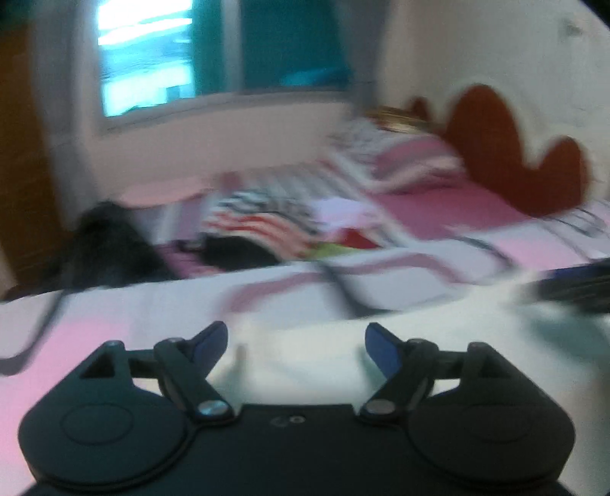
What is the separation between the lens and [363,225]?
0.929 metres

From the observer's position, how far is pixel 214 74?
4.614 feet

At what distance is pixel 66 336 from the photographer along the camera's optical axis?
20.5cm

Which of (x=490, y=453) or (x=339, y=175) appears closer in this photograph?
(x=490, y=453)

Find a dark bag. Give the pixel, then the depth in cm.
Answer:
(111,244), 54.8 cm

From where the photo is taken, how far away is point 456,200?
1.131 meters

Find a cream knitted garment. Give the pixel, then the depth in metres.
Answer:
[313,359], 0.198 metres

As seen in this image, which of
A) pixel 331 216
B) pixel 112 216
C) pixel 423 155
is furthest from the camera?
pixel 423 155

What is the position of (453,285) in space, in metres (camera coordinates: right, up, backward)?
(0.161, -0.028, -0.260)

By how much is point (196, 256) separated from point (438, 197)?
3.418 feet

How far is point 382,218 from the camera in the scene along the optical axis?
3.309ft

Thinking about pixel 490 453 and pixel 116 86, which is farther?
pixel 116 86

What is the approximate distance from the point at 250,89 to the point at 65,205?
1325 mm

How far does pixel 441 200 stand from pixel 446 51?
1.023m

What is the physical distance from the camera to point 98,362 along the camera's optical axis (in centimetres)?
7.4

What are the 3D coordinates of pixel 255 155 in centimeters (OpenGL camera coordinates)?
(-25.3, 62.5, -163.4)

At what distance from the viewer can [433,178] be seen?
3.870 ft

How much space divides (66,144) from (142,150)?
493mm

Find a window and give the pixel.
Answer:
(145, 61)

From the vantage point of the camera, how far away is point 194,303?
0.842ft

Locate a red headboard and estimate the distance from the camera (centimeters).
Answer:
(495,145), 107.7 centimeters
